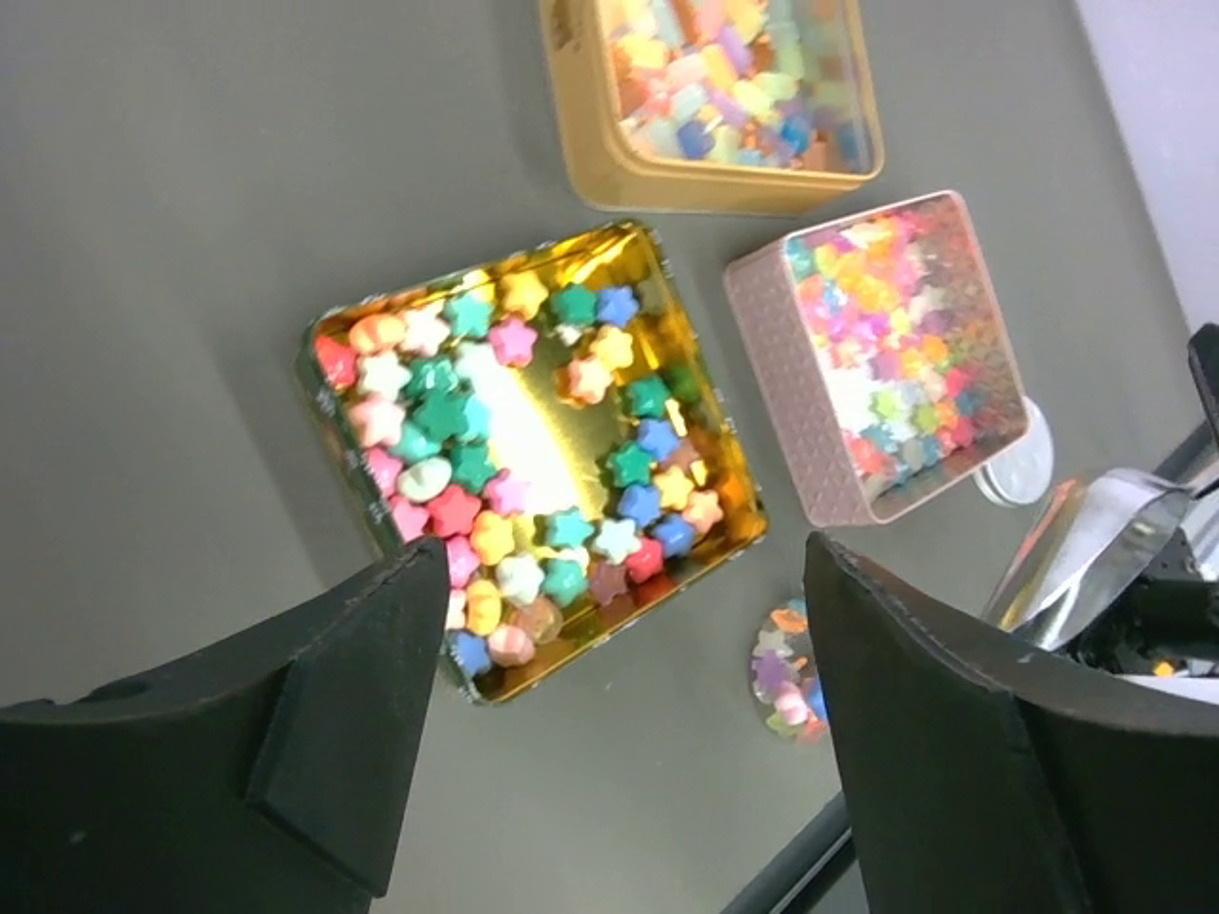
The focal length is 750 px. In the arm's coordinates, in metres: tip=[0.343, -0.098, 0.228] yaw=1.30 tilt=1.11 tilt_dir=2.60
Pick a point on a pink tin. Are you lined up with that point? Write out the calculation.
Pink tin: at (879, 347)
Where the gripper would land if lowered straight down: (406, 573)
Error right in the picture ~ 0.294 m
Error up in the picture ~ 0.148 m
Picture right, in the arm's axes = (cos(yaw), sin(yaw)) = (cos(1.30), sin(1.30)) = (0.267, 0.964)
Picture up, in the arm's axes = (-sin(yaw), cos(yaw)) = (-0.964, 0.267)
Move = error right * picture right + error up * picture up = 0.294 * (0.267, 0.964) + 0.148 * (-0.964, 0.267) = (-0.064, 0.323) m
New position = tip + move = (0.343, -0.098) + (-0.064, 0.323) = (0.279, 0.225) m
Length of the move = sqrt((-0.064)**2 + 0.323**2) = 0.329 m
Lined up (within 0.02 m)? 0.329 >= 0.02, so no
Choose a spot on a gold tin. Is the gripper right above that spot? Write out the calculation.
Gold tin: at (557, 442)
Where the gripper would land if lowered straight down: (406, 573)
Error right in the picture ~ 0.069 m
Error up in the picture ~ 0.065 m
Picture right, in the arm's axes = (cos(yaw), sin(yaw)) = (cos(1.30), sin(1.30)) = (0.267, 0.964)
Picture up, in the arm's axes = (-sin(yaw), cos(yaw)) = (-0.964, 0.267)
Move = error right * picture right + error up * picture up = 0.069 * (0.267, 0.964) + 0.065 * (-0.964, 0.267) = (-0.044, 0.084) m
New position = tip + move = (0.343, -0.098) + (-0.044, 0.084) = (0.299, -0.014) m
Length of the move = sqrt((-0.044)**2 + 0.084**2) = 0.095 m
Lined up (within 0.02 m)? 0.095 >= 0.02, so no
